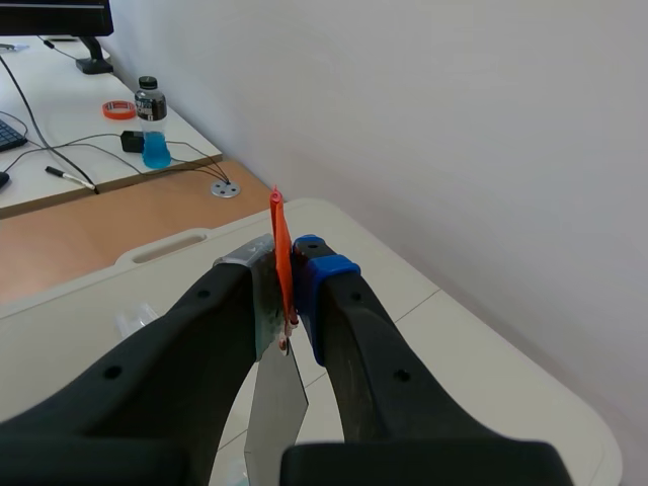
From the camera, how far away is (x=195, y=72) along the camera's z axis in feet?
3.652

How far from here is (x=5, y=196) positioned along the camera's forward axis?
0.840 meters

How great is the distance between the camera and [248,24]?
2.880 feet

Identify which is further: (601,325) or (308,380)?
(601,325)

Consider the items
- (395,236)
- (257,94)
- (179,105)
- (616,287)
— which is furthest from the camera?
(179,105)

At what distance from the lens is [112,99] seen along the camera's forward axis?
124.1cm

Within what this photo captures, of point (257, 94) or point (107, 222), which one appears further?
point (257, 94)

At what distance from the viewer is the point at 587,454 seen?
421mm

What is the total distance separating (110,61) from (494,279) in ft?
5.178

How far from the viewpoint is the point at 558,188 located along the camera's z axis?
542 mm

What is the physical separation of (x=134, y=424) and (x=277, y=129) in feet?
3.052

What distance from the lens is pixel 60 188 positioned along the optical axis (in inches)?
35.08

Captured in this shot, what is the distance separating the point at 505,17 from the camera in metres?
0.514

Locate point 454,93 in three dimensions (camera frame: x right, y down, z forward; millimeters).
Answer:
(189, -225, 602)

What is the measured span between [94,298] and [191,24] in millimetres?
871

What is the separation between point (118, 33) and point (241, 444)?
1.525 metres

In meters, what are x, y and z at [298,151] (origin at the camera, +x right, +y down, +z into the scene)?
(-0.074, -0.206, 0.915)
